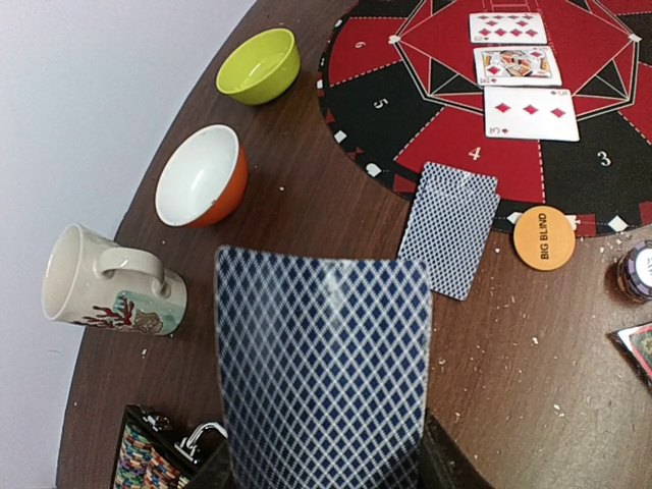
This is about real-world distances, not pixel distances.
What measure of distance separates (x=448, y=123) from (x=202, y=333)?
1.024ft

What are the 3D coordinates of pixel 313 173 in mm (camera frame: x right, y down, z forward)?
(-22, -79, 329)

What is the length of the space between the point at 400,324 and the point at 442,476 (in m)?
0.04

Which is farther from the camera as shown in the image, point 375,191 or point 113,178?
point 113,178

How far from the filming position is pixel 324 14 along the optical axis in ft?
1.40

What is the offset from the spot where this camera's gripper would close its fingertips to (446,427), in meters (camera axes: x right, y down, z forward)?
(0.077, 0.069, 0.119)

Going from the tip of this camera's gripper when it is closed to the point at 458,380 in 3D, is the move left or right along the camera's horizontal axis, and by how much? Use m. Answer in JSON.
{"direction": "right", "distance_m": 0.086}

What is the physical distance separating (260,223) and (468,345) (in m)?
0.22

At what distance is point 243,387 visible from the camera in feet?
0.23

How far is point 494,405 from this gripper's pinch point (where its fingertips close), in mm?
163

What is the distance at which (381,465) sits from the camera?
0.245ft

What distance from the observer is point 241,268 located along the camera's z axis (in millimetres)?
73

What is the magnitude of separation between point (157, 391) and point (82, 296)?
0.15 meters

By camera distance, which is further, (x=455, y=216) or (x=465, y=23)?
(x=465, y=23)

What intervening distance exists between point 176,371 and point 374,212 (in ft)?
0.85

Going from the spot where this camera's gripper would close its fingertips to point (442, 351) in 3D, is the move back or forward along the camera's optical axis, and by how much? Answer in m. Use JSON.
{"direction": "forward", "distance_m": 0.138}

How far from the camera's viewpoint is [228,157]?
13.82 inches

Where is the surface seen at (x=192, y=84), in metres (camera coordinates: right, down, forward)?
(-0.247, -0.293, 0.504)

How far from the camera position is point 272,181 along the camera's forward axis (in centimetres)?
34.8

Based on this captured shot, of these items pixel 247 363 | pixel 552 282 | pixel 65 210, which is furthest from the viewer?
pixel 65 210

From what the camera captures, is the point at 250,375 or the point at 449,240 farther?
the point at 449,240

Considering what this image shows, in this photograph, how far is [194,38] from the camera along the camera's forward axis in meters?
0.48

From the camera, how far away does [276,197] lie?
0.34 meters

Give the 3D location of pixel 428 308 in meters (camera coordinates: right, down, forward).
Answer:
(0.022, 0.013, 0.080)

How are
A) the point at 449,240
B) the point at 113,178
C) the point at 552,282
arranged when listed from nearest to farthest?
1. the point at 552,282
2. the point at 449,240
3. the point at 113,178

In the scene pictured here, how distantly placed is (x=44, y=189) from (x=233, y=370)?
0.49 metres

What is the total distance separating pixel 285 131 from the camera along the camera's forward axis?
36.6 centimetres
